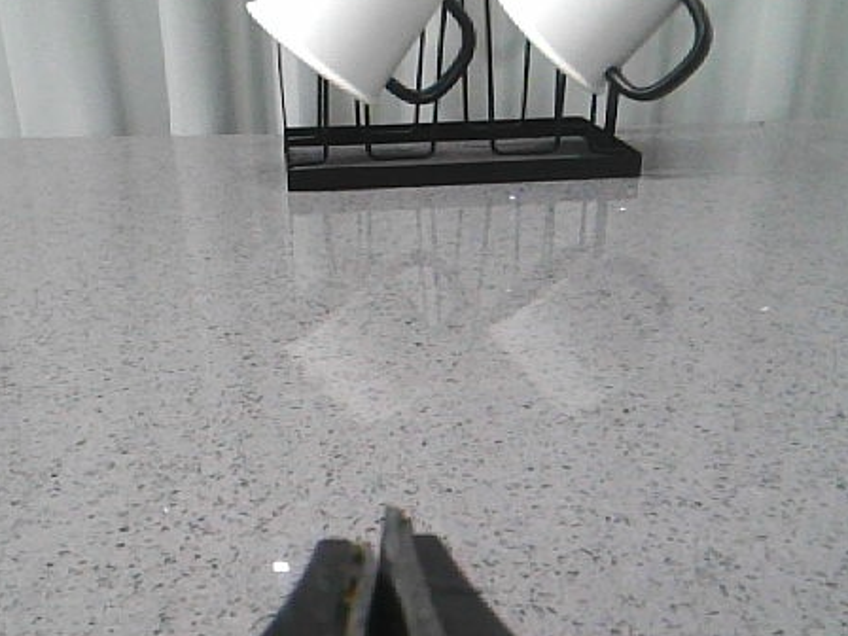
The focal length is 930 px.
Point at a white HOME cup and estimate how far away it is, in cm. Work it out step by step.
Location: (587, 19)
Endpoints: (527, 35), (710, 35)
Size in the image = 710 − 527 = 183 px
Actual size ≈ 10.3 cm
Depth = focal length × actual size / size in the image = 930 × 10.3 / 183 = 52.3 cm
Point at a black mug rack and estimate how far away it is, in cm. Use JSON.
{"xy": [546, 137], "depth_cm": 70.9}
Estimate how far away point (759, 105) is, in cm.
75.9
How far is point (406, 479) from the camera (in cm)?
27.9
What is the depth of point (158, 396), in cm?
33.2
